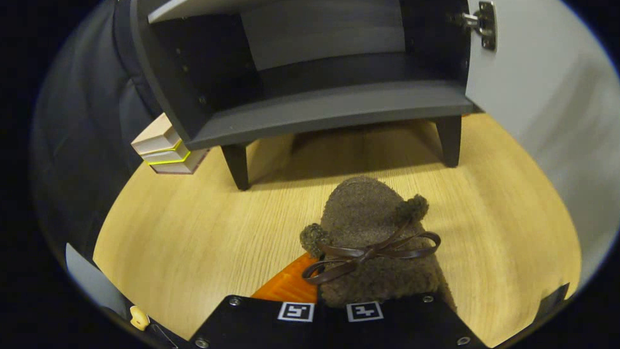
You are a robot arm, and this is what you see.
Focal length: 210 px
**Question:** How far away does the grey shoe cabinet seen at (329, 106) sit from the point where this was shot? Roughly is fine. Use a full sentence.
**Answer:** The camera sees the grey shoe cabinet seen at (329, 106) at a depth of 193 mm.

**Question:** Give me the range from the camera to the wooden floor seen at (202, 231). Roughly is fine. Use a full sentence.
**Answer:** The wooden floor seen at (202, 231) lies at roughly 254 mm from the camera.

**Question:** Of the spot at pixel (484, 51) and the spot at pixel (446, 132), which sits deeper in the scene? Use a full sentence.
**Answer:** In terms of distance to the camera, between the spot at pixel (484, 51) and the spot at pixel (446, 132) the larger belongs to the spot at pixel (446, 132).

